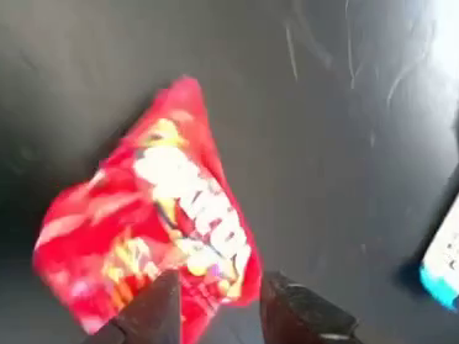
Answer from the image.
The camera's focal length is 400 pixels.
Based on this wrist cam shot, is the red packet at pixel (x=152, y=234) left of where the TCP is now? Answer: Yep
